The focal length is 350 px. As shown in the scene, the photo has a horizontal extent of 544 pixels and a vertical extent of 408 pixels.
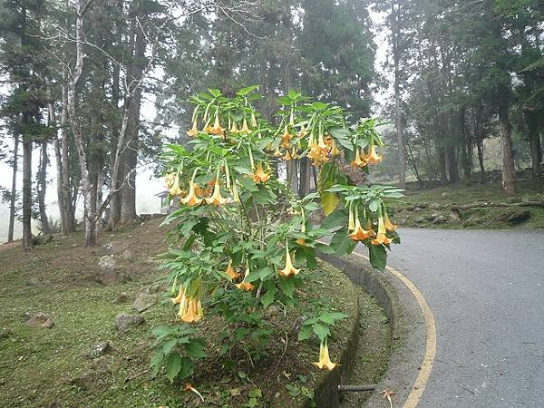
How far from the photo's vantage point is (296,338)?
3.29 metres

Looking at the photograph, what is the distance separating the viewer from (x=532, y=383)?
9.23 ft

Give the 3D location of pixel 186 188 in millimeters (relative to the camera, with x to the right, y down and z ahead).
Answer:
(-667, -124, 2756)

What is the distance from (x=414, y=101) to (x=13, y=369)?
24.2 metres

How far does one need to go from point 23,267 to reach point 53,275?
1.12m

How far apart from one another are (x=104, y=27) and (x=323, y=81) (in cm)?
1061

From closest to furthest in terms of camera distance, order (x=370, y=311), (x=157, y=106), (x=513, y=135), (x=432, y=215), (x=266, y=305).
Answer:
(x=266, y=305)
(x=370, y=311)
(x=432, y=215)
(x=157, y=106)
(x=513, y=135)

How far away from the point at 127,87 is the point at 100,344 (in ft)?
23.4

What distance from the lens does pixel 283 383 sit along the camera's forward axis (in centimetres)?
270

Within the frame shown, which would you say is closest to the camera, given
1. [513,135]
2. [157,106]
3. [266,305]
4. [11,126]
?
[266,305]

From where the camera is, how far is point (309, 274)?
11.3ft

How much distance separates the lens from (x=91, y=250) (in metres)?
8.46

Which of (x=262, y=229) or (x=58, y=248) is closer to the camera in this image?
(x=262, y=229)

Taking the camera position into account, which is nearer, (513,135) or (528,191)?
(528,191)

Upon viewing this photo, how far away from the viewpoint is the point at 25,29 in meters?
9.59

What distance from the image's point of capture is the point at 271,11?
14836 millimetres

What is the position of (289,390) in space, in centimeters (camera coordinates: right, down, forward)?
(13, 138, 263)

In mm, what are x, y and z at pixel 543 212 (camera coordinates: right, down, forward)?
(7892, 250, 10281)

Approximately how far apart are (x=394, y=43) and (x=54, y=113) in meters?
20.4

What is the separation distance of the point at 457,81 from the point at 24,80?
17.9 meters

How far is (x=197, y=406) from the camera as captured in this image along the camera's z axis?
2414mm

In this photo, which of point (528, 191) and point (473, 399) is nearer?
point (473, 399)

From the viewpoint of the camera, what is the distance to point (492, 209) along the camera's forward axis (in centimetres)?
1155
